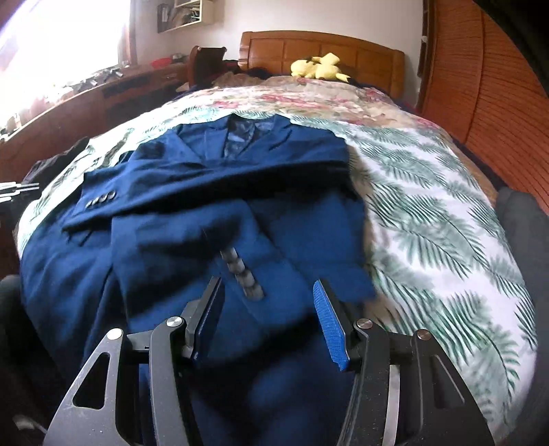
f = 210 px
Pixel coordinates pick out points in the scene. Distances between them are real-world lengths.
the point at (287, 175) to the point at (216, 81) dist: 1.456 metres
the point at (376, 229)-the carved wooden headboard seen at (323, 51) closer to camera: The point at (376, 229)
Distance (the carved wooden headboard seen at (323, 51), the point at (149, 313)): 1.961 metres
